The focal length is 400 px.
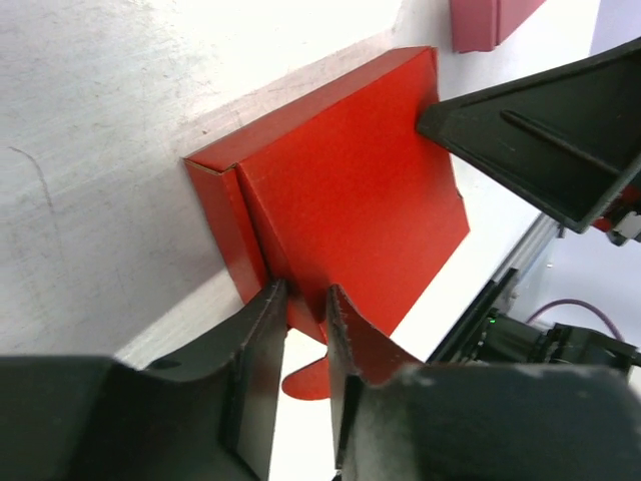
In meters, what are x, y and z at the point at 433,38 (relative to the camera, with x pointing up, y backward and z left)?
(0.117, -0.222, -0.065)

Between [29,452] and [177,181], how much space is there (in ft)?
0.381

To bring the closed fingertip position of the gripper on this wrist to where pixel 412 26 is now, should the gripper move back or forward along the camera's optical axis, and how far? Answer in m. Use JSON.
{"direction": "forward", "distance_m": 0.055}

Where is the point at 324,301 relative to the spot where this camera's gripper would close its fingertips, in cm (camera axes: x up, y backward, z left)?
(-0.5, -0.4, -0.7)

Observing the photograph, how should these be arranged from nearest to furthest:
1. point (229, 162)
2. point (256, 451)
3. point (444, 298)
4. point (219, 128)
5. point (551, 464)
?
1. point (551, 464)
2. point (256, 451)
3. point (229, 162)
4. point (219, 128)
5. point (444, 298)

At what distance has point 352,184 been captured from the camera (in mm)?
155

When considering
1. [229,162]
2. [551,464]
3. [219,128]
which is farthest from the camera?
[219,128]

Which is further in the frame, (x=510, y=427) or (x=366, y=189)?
(x=366, y=189)

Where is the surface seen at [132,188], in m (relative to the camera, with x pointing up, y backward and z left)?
(0.018, -0.125, 0.059)

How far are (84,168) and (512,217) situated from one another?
43.2cm

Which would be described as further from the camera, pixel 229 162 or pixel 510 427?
pixel 229 162

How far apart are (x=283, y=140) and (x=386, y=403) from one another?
4.34 inches

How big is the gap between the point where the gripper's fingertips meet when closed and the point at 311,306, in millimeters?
7

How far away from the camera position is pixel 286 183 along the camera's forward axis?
0.438 feet

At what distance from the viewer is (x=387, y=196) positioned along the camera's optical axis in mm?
172

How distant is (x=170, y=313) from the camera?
0.492 feet

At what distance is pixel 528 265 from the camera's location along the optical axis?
0.564 m

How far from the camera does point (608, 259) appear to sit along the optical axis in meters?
0.638

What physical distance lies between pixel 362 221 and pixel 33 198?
111mm

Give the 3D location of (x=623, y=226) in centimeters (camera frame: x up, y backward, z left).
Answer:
(0.7, -15.1, -11.8)

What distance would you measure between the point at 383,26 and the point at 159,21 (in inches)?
4.45

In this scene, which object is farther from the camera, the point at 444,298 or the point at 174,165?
the point at 444,298

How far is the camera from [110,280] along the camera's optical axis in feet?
0.424

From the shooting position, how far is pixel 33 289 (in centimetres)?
11.3

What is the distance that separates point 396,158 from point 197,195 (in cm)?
8.6

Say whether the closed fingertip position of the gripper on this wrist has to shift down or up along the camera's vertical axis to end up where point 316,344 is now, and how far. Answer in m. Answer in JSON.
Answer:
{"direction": "down", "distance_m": 0.040}

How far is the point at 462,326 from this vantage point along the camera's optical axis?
16.44 inches
